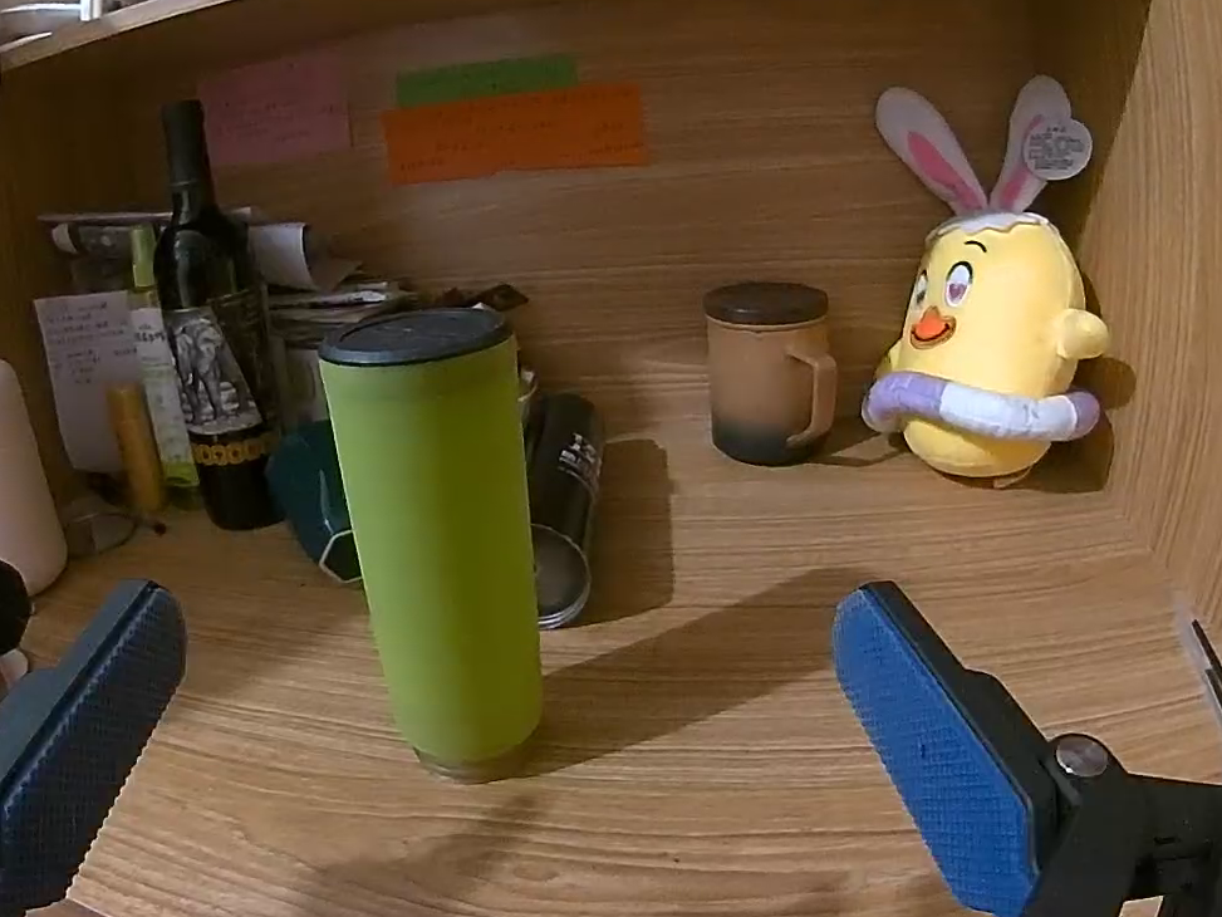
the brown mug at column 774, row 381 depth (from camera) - 50 centimetres.
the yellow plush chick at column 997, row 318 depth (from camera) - 40 centimetres.
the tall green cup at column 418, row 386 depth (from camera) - 23 centimetres.
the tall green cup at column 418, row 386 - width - 6 centimetres.
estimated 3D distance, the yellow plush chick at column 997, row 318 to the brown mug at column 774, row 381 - 16 centimetres.
